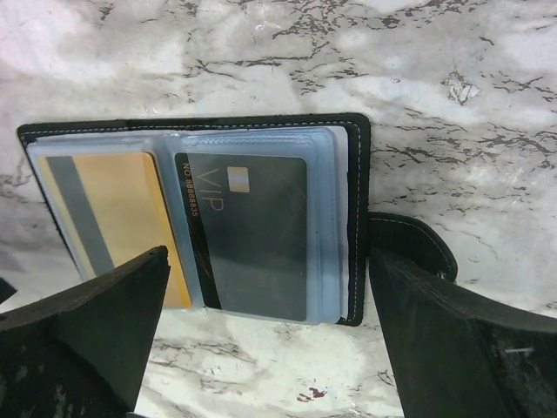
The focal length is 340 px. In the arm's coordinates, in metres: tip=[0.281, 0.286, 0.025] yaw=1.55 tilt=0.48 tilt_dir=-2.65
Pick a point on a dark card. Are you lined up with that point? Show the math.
Dark card: at (244, 200)
Going straight down, the gripper lands at: (268, 254)
Gap right in the picture: about -0.009 m
Gap up in the picture: about 0.026 m
Picture right, in the arm's axes = (cos(yaw), sin(yaw)) = (cos(1.55), sin(1.55)) = (0.021, 1.000)
Picture up, in the arm's axes = (-sin(yaw), cos(yaw)) = (-1.000, 0.021)
Move = gap right * picture right + gap up * picture up = -0.009 * (0.021, 1.000) + 0.026 * (-1.000, 0.021) = (-0.026, -0.008) m
New position = tip + move = (0.281, 0.286) + (-0.026, -0.008) = (0.255, 0.278) m
Length of the move = sqrt((-0.026)^2 + (-0.008)^2) = 0.027 m
Lined up (within 0.02 m)? 0.027 >= 0.02, so no
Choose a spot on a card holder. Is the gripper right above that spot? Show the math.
Card holder: at (324, 148)
Going straight down, the gripper lands at: (268, 254)
Gap right in the picture: about 0.023 m
Gap up in the picture: about 0.048 m
Picture right, in the arm's axes = (cos(yaw), sin(yaw)) = (cos(1.55), sin(1.55)) = (0.021, 1.000)
Picture up, in the arm's axes = (-sin(yaw), cos(yaw)) = (-1.000, 0.021)
Move = gap right * picture right + gap up * picture up = 0.023 * (0.021, 1.000) + 0.048 * (-1.000, 0.021) = (-0.048, 0.024) m
New position = tip + move = (0.281, 0.286) + (-0.048, 0.024) = (0.233, 0.310) m
Length of the move = sqrt((-0.048)^2 + 0.024^2) = 0.054 m
Lined up (within 0.02 m)? 0.054 >= 0.02, so no
